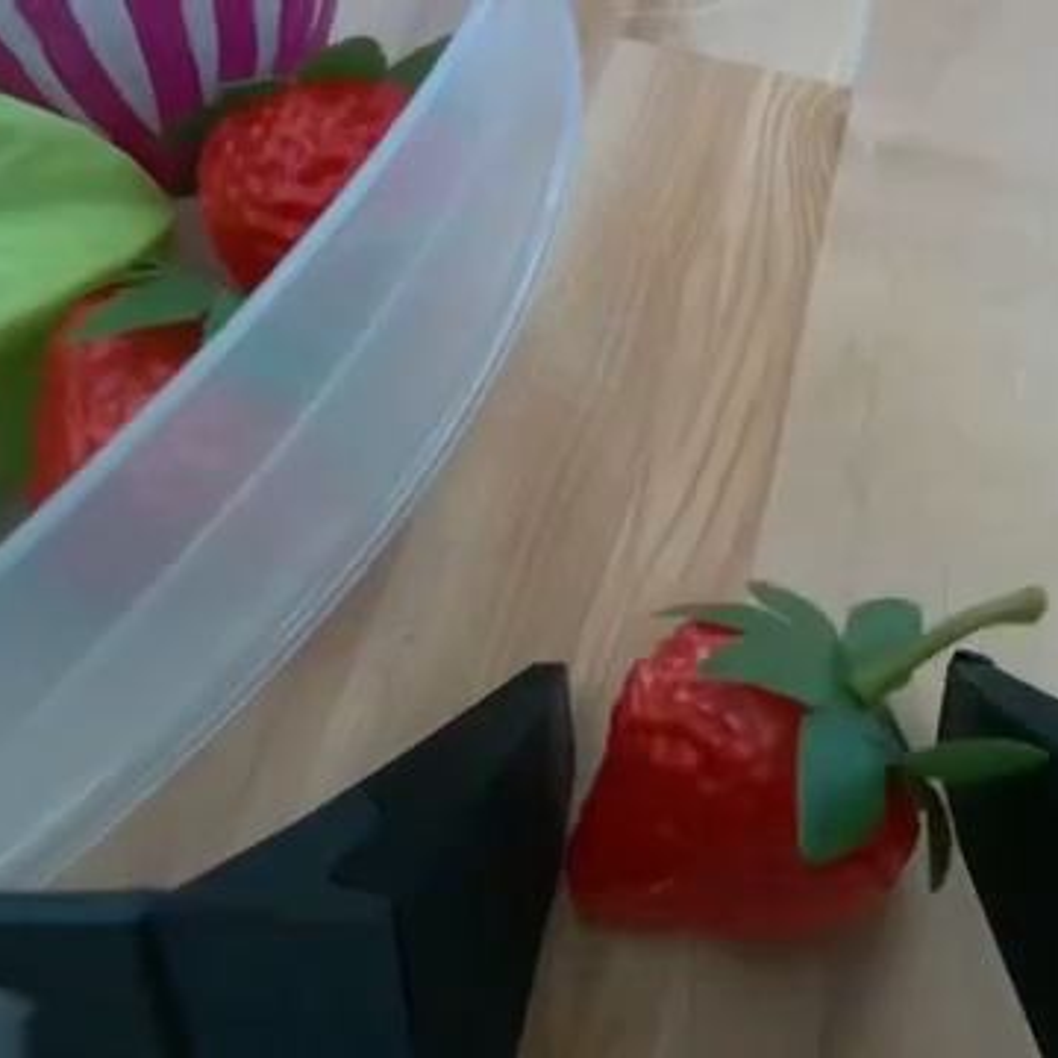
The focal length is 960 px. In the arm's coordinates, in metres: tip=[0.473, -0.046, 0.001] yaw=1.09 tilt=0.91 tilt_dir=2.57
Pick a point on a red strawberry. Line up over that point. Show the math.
Red strawberry: pixel (756, 780)
Spot straight below the gripper: (747, 704)
Gap right in the picture ≈ -0.002 m
Gap up in the picture ≈ -0.013 m
Picture right, in the arm's axes = (cos(yaw), sin(yaw)) = (cos(1.09), sin(1.09)) = (0.462, 0.887)
Picture up, in the arm's axes = (-sin(yaw), cos(yaw)) = (-0.887, 0.462)
Move = gap right * picture right + gap up * picture up = -0.002 * (0.462, 0.887) + (-0.013) * (-0.887, 0.462) = (0.011, -0.008) m
Target = tip + move = (0.473, -0.046) + (0.011, -0.008) = (0.484, -0.054) m
Length of the move = sqrt(0.011^2 + (-0.008)^2) = 0.014 m
Lined up already (within 0.02 m)? 0.014 < 0.02, so yes
